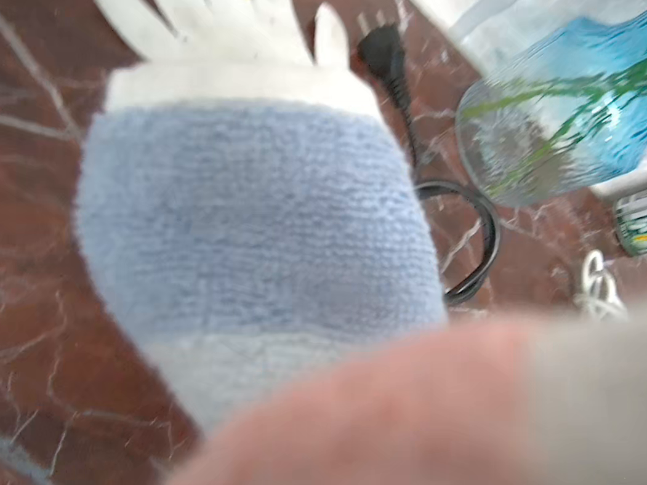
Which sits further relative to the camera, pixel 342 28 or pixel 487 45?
pixel 487 45

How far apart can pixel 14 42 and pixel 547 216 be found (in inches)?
17.77

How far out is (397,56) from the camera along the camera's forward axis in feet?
1.027

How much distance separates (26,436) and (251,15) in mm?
256

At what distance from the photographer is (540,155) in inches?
13.05

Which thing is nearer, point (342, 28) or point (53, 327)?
point (53, 327)

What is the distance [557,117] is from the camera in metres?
0.309

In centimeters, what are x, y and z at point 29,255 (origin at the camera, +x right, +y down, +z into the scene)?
(-13.9, 0.5, 21.6)

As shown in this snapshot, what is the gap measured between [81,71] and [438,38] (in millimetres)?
302

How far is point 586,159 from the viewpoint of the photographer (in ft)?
1.017

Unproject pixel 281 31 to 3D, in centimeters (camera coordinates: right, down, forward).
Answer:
(-2.8, -14.0, 29.5)

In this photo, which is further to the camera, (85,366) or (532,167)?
(532,167)

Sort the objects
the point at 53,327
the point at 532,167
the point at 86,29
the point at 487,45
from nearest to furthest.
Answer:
the point at 53,327, the point at 86,29, the point at 532,167, the point at 487,45

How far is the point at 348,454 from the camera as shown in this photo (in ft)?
0.245

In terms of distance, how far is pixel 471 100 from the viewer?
0.368 meters

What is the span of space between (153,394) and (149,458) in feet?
0.095

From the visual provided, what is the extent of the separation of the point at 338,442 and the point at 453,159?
1.091ft

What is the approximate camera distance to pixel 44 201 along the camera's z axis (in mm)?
222

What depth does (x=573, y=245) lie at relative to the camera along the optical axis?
0.441m

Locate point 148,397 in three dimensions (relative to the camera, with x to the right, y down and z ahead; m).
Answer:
(-0.089, 0.075, 0.228)

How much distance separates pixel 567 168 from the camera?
325mm

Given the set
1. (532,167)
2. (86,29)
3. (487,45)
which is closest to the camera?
(86,29)

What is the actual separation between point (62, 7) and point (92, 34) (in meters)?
0.018
